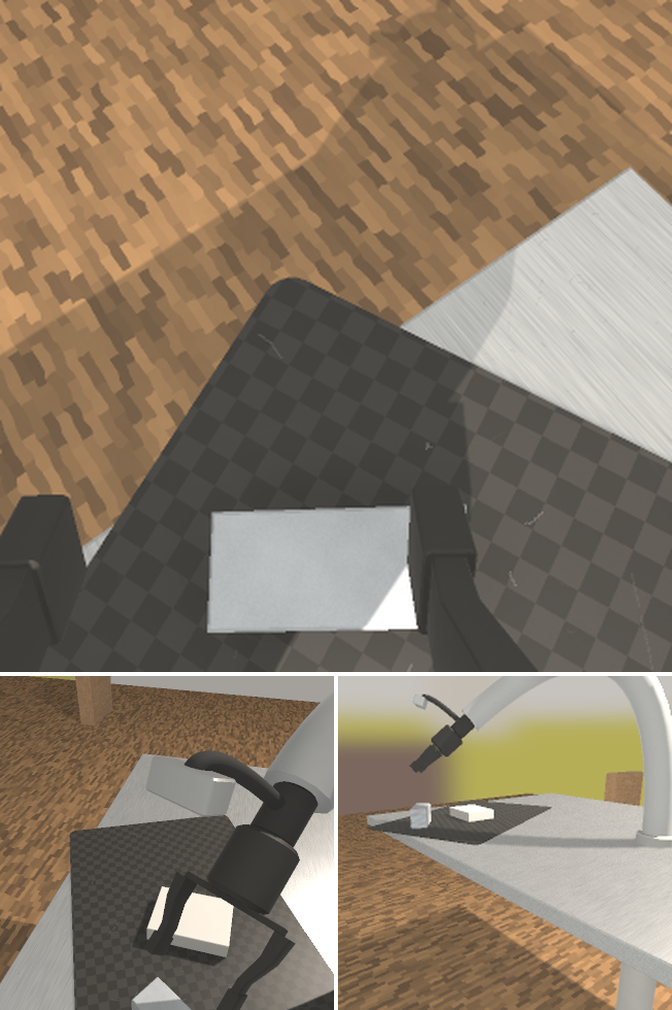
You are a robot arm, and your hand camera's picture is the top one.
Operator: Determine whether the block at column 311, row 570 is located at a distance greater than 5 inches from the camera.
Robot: Yes
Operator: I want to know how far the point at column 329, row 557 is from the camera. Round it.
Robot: 10 inches, roughly.
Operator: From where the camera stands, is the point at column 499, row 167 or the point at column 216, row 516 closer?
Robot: The point at column 216, row 516 is nearer the lens.
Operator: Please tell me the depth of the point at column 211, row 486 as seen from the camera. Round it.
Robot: It's roughly 12 inches from the lens.
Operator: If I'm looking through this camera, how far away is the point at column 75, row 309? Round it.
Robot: Maybe 49 inches.
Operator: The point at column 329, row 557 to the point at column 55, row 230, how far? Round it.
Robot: roughly 48 inches
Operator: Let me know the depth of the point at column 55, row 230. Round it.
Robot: I'd estimate 51 inches.
